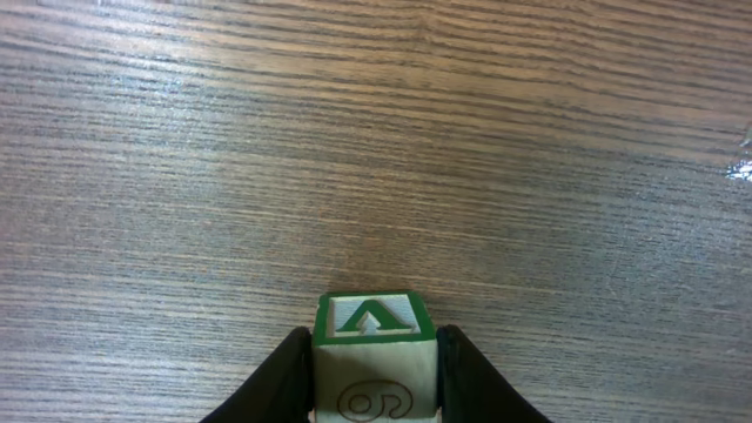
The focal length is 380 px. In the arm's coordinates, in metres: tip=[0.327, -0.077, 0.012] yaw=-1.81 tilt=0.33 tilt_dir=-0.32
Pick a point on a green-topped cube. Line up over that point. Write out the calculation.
Green-topped cube: pixel (376, 360)
Where the gripper would land: (373, 347)
Offset right in the image ~ 0.001 m
Offset up in the image ~ 0.001 m
Image right, in the arm's axes = (cos(yaw), sin(yaw)) = (cos(-1.81), sin(-1.81)) = (-0.237, -0.972)
Image up, in the arm's axes = (-sin(yaw), cos(yaw)) = (0.972, -0.237)
Move = offset right * image right + offset up * image up = 0.001 * (-0.237, -0.972) + 0.001 * (0.972, -0.237) = (0.001, -0.001) m
Target = tip + move = (0.327, -0.077) + (0.001, -0.001) = (0.328, -0.078) m
Length of the move = sqrt(0.001**2 + (-0.001)**2) = 0.001 m
Lined up before moving (within 0.02 m)? 0.001 < 0.02, so yes
